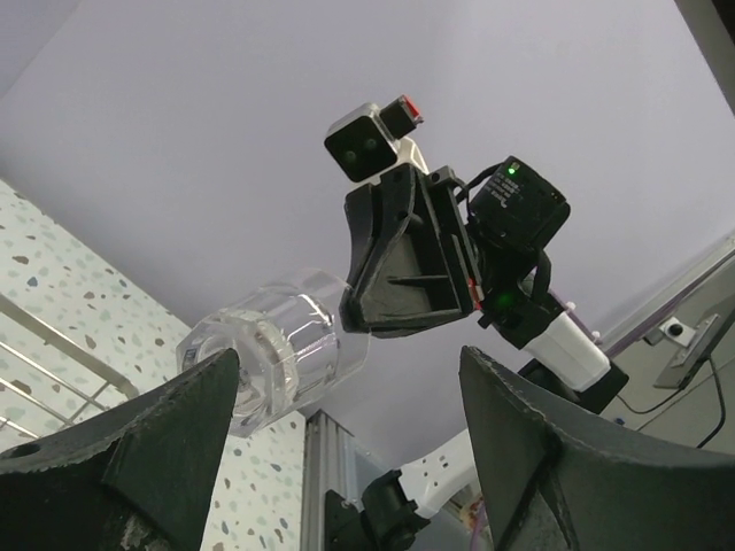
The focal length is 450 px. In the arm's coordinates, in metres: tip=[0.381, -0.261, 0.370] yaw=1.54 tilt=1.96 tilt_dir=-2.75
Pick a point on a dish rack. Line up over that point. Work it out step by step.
Dish rack: at (70, 350)
Going straight down, the gripper lands: below the picture
Gap right in the picture ≈ -0.108 m
Gap up in the picture ≈ 0.227 m
Picture right, in the arm's axes = (cos(yaw), sin(yaw)) = (cos(1.54), sin(1.54)) = (0.031, 1.000)
Picture up, in the arm's axes = (-sin(yaw), cos(yaw)) = (-1.000, 0.031)
Move = gap right · picture right + gap up · picture up = -0.108 · (0.031, 1.000) + 0.227 · (-1.000, 0.031) = (-0.230, -0.101) m
Goal = tip + move = (0.381, -0.261) + (-0.230, -0.101) = (0.151, -0.362) m
Length of the move = √((-0.230)² + (-0.101)²) = 0.251 m
Lined up before the move (within 0.02 m)? 0.251 ≥ 0.02, so no
